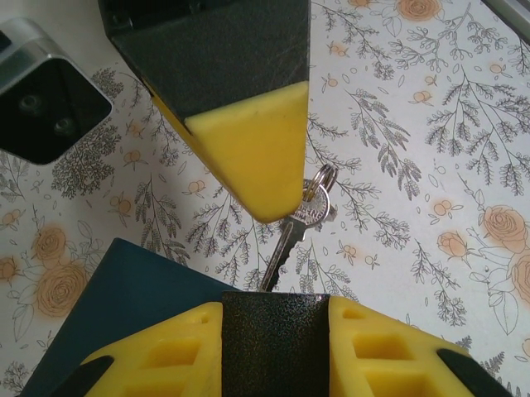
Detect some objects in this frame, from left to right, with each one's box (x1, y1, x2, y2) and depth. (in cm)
1. silver black camera: [0, 18, 112, 165]; 11.9 cm
2. dark teal book: [20, 239, 237, 397]; 11.1 cm

